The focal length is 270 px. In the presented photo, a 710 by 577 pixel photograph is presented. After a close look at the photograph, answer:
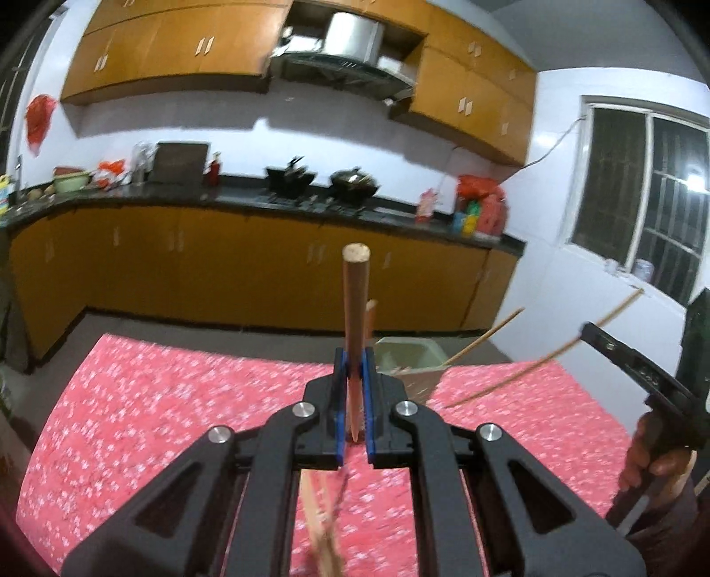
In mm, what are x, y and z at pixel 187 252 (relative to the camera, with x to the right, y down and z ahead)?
(-880, -198, 1246)

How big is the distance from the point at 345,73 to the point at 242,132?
0.804 metres

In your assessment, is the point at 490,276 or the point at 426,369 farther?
the point at 490,276

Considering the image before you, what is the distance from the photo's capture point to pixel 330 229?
1.421m

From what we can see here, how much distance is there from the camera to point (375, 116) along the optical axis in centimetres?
172.4

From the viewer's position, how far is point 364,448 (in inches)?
13.94

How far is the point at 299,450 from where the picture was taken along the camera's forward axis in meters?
0.063

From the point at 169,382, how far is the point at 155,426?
0.309ft

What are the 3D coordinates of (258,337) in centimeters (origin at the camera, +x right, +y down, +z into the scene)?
(-57.4, 28.7, 155.0)

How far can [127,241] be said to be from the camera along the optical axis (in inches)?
43.27

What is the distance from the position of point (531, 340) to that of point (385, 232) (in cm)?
138.8

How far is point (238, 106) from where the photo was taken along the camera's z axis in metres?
1.442

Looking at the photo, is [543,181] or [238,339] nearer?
[238,339]

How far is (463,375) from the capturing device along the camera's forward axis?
572 mm

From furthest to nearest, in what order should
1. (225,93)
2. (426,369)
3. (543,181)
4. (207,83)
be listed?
1. (543,181)
2. (225,93)
3. (207,83)
4. (426,369)

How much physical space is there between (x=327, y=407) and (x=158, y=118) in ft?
7.320

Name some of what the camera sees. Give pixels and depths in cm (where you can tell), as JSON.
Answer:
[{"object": "wooden chopstick", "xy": [355, 302]}, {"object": "red flowered cloth", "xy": [155, 399], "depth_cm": 31.4}, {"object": "pale green perforated utensil holder", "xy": [412, 355], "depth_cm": 38.5}]

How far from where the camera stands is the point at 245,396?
388 millimetres
